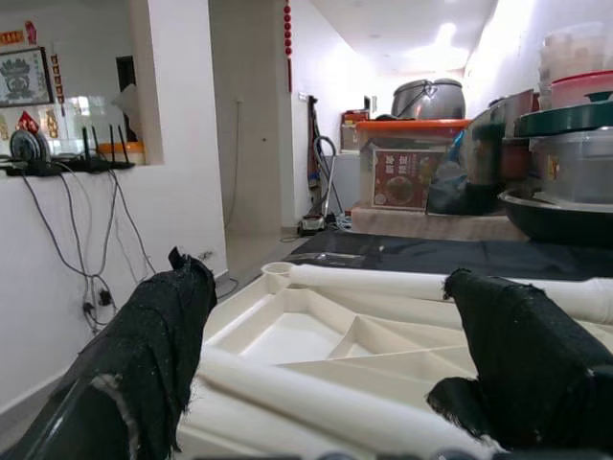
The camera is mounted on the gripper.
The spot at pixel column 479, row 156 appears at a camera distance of 1.173 m.
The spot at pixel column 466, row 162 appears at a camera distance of 1.173 m.
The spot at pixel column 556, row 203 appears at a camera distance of 0.811 m.
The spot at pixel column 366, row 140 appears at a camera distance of 1.268 m.
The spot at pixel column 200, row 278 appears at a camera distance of 0.096 m.
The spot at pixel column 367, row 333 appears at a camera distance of 0.440 m.
